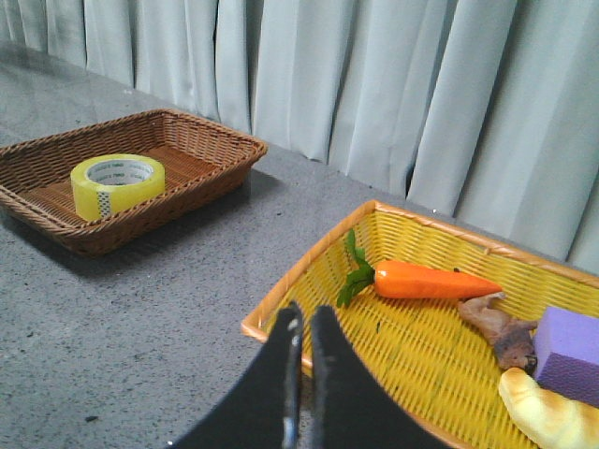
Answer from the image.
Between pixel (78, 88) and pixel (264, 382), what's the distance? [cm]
It comes to 110.9 centimeters.
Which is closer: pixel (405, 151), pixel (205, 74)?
Looks like pixel (405, 151).
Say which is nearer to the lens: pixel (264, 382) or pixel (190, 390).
Going with pixel (264, 382).
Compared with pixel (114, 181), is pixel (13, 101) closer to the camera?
No.
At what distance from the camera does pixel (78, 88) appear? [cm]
Around 102.4 centimeters.
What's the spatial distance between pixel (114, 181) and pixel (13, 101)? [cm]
Best guess: 47.5 centimeters.
